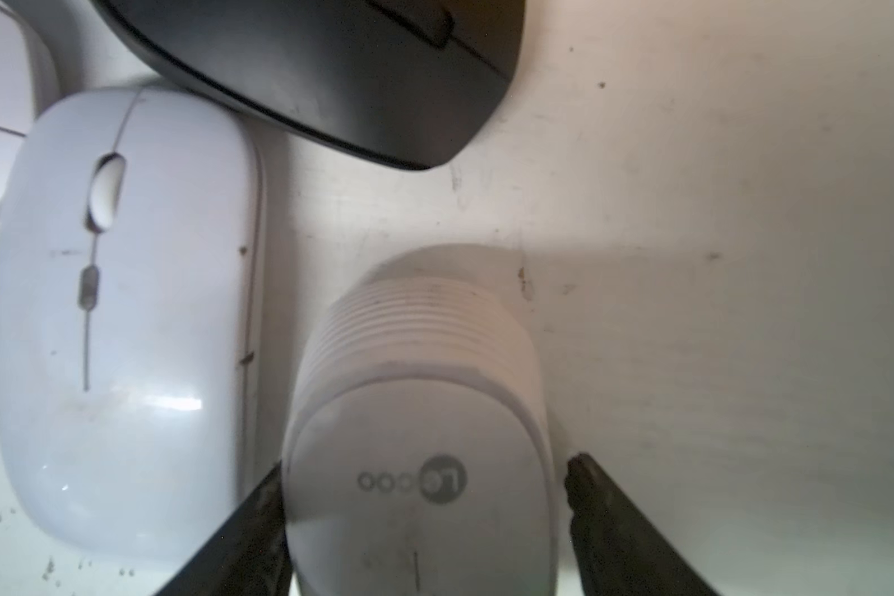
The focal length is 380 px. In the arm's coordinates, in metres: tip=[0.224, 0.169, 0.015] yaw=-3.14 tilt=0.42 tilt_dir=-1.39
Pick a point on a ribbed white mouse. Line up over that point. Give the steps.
Ribbed white mouse: pixel (421, 421)
Spot straight below the gripper: (439, 474)
Offset right in the picture ≈ -0.002 m
Offset up in the picture ≈ 0.023 m
Picture right, in the arm's axes = (cos(yaw), sin(yaw)) = (cos(-3.14), sin(-3.14)) = (-1.000, -0.002)
Picture up, in the arm's axes = (-sin(yaw), cos(yaw)) = (0.002, -1.000)
Move = offset right × picture right + offset up × picture up = -0.002 × (-1.000, -0.002) + 0.023 × (0.002, -1.000) = (0.002, -0.023) m
Target = tip + move = (0.224, 0.169) + (0.002, -0.023) = (0.226, 0.146) m
Length of the move = √(0.002² + (-0.023)²) = 0.023 m
Lined up before the move (within 0.02 m)? 0.023 ≥ 0.02, so no
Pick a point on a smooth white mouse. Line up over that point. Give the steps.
Smooth white mouse: pixel (124, 322)
Spot straight below the gripper: (439, 474)
Offset right in the picture ≈ -0.063 m
Offset up in the picture ≈ 0.039 m
Picture right, in the arm's axes = (cos(yaw), sin(yaw)) = (cos(-3.14), sin(-3.14)) = (-1.000, -0.002)
Picture up, in the arm's axes = (-sin(yaw), cos(yaw)) = (0.002, -1.000)
Move = offset right × picture right + offset up × picture up = -0.063 × (-1.000, -0.002) + 0.039 × (0.002, -1.000) = (0.063, -0.039) m
Target = tip + move = (0.224, 0.169) + (0.063, -0.039) = (0.287, 0.130) m
Length of the move = √(0.063² + (-0.039)²) = 0.074 m
Lined up before the move (within 0.02 m)? 0.074 ≥ 0.02, so no
